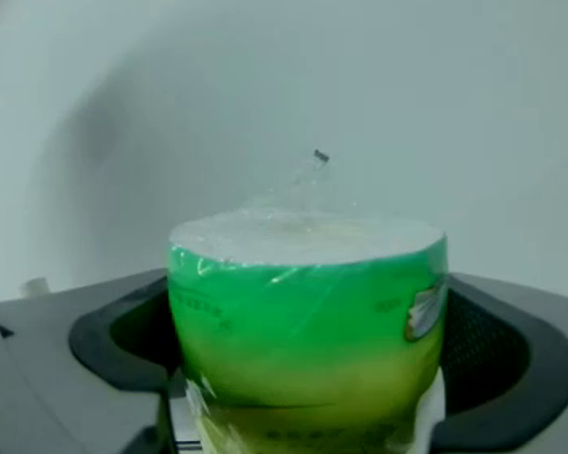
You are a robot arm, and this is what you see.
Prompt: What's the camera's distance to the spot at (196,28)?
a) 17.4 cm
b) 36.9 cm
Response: a)

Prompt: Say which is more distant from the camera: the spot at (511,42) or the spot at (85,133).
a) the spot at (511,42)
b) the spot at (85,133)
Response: b)

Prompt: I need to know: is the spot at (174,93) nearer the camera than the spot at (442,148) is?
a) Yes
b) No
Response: b)

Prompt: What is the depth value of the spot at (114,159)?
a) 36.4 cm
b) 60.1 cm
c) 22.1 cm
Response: c)

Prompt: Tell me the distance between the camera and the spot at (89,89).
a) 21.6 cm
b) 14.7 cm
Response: a)

